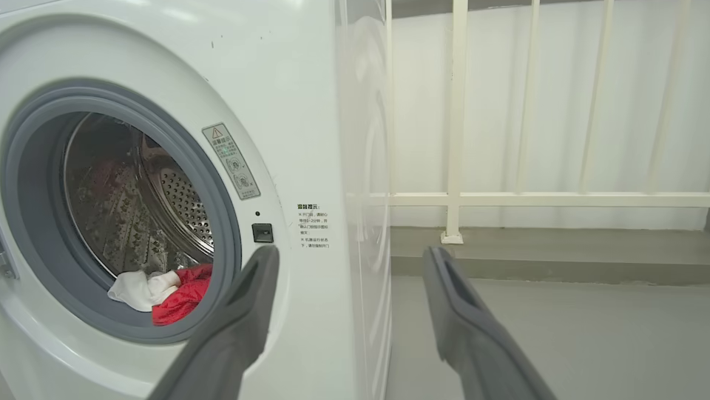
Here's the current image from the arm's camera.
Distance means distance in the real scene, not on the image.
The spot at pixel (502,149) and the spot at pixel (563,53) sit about 33.6 cm from each other.
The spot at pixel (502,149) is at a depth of 129.3 cm.
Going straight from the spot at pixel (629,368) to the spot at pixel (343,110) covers 88.7 cm.
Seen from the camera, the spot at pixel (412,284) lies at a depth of 117.9 cm.
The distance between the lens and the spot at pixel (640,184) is 122.7 cm.
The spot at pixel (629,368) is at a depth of 77.9 cm.
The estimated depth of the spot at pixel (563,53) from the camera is 118.3 cm.
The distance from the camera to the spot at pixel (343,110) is 33.0 cm.
